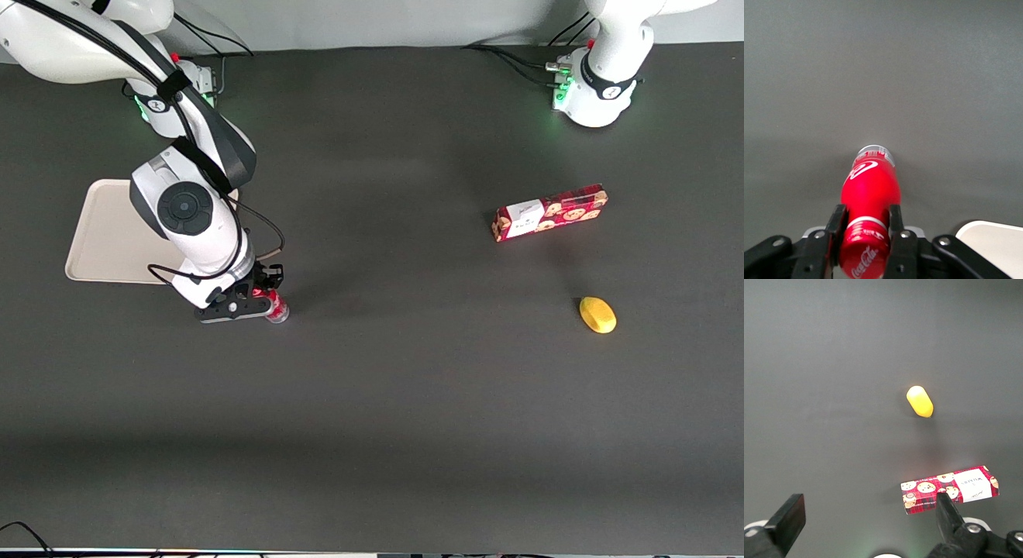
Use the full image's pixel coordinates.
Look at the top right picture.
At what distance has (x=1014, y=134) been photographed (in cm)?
29.4

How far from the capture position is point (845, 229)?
129 mm

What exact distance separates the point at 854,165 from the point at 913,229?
0.322 feet

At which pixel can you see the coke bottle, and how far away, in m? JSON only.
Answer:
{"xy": [868, 191], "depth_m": 0.154}

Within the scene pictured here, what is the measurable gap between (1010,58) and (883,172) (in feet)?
0.739

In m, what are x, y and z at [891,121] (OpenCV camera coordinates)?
(0.010, -0.023, 0.288)

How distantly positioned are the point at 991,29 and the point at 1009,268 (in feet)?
1.017

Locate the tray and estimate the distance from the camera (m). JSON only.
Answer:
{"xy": [1016, 244], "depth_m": 0.301}

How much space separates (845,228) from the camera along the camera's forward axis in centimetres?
13.0

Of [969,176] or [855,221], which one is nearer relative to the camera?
[855,221]

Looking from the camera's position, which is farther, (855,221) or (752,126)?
(752,126)

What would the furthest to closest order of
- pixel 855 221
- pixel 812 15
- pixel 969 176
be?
pixel 969 176 > pixel 812 15 > pixel 855 221

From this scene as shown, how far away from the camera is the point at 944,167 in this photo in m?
0.299

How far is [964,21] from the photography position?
271 mm

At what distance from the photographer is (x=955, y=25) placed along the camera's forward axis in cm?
27.1

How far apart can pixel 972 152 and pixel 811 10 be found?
0.268 metres

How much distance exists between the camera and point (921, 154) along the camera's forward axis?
0.296 m

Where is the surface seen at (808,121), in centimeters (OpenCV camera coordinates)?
(-9.7, -2.3, 28.5)

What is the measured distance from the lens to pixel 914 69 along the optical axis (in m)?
0.279
